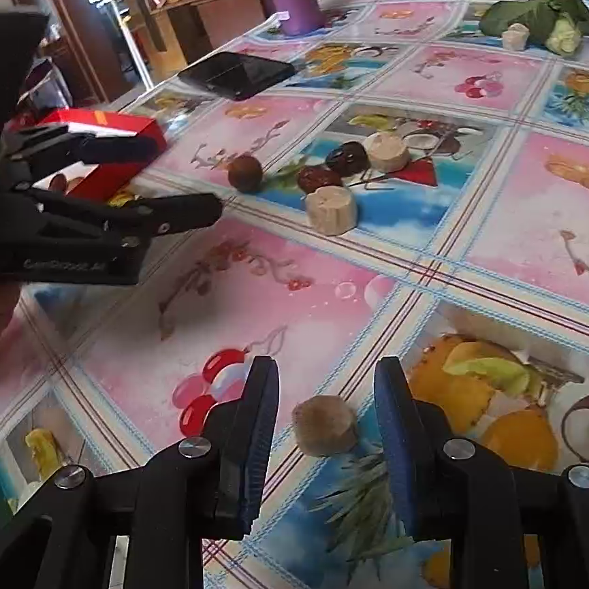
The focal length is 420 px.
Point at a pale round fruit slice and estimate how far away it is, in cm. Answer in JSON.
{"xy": [325, 424], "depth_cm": 13.9}
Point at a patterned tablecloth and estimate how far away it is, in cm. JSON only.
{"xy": [563, 229], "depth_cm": 18.8}
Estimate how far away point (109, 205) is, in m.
0.166
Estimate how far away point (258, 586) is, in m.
0.109
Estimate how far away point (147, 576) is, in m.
0.044
